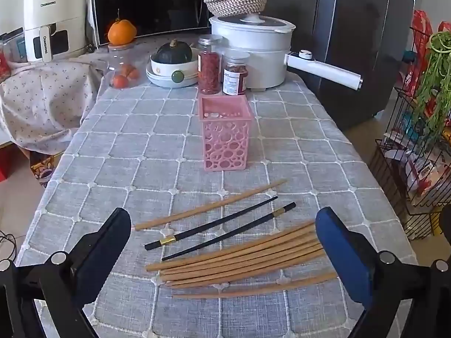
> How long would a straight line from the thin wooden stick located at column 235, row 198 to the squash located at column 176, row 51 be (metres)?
~0.436 m
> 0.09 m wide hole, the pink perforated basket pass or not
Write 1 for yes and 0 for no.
1
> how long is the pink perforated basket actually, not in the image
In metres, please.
Probably 0.122 m.
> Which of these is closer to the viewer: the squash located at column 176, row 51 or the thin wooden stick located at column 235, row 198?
I'd say the thin wooden stick.
